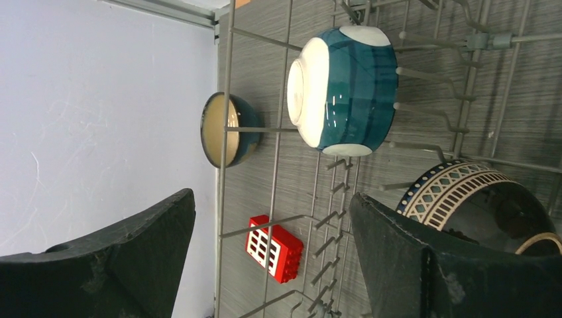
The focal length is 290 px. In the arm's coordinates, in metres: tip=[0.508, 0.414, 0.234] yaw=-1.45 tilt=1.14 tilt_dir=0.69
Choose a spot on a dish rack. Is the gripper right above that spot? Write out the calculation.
Dish rack: at (459, 93)
Going straight down, the gripper lands at: (431, 180)
Offset right in the image ≈ 0.026 m
Offset up in the image ≈ 0.081 m
Image right, in the arm's axes = (cos(yaw), sin(yaw)) = (cos(-1.45), sin(-1.45)) = (0.121, -0.993)
Image up, in the arm's axes = (-sin(yaw), cos(yaw)) = (0.993, 0.121)
Move = offset right · image right + offset up · image up = 0.026 · (0.121, -0.993) + 0.081 · (0.993, 0.121) = (0.084, -0.016) m
Goal = tip + move = (0.508, 0.414) + (0.084, -0.016) = (0.592, 0.398) m
Length of the move = √(0.084² + (-0.016)²) = 0.086 m
Lined up (within 0.02 m)? 0.086 ≥ 0.02, so no
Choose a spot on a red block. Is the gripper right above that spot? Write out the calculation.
Red block: at (287, 246)
Going straight down, the gripper lands at: (431, 180)
Offset right in the image ≈ -0.189 m
Offset up in the image ≈ -0.104 m
Image right, in the arm's axes = (cos(yaw), sin(yaw)) = (cos(-1.45), sin(-1.45)) = (0.121, -0.993)
Image up, in the arm's axes = (-sin(yaw), cos(yaw)) = (0.993, 0.121)
Move = offset right · image right + offset up · image up = -0.189 · (0.121, -0.993) + (-0.104) · (0.993, 0.121) = (-0.126, 0.175) m
Goal = tip + move = (0.508, 0.414) + (-0.126, 0.175) = (0.382, 0.589) m
Length of the move = √((-0.126)² + 0.175²) = 0.216 m
Lined up (within 0.02 m)? 0.216 ≥ 0.02, so no
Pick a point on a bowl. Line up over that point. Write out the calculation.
Bowl: at (342, 82)
Going straight down, the gripper lands at: (431, 180)
Offset right in the image ≈ -0.009 m
Offset up in the image ≈ 0.075 m
Image right, in the arm's axes = (cos(yaw), sin(yaw)) = (cos(-1.45), sin(-1.45)) = (0.121, -0.993)
Image up, in the arm's axes = (-sin(yaw), cos(yaw)) = (0.993, 0.121)
Move = offset right · image right + offset up · image up = -0.009 · (0.121, -0.993) + 0.075 · (0.993, 0.121) = (0.073, 0.018) m
Goal = tip + move = (0.508, 0.414) + (0.073, 0.018) = (0.581, 0.432) m
Length of the move = √(0.073² + 0.018²) = 0.075 m
Lined up before the move (within 0.02 m)? 0.075 ≥ 0.02, so no
